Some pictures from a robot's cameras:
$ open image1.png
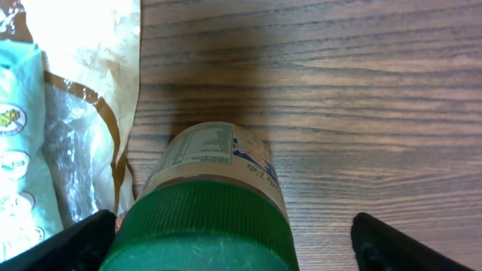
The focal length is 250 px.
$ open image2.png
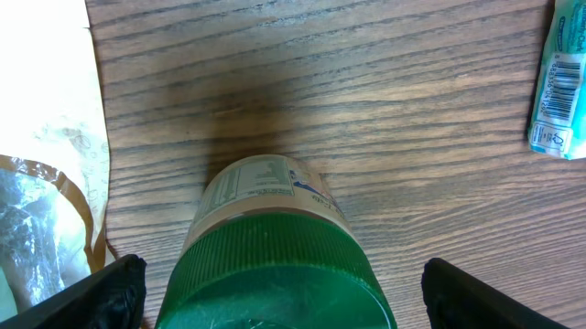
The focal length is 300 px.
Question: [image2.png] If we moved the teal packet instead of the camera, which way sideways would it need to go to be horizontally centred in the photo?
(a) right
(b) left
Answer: b

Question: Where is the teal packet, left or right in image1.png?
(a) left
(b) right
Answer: a

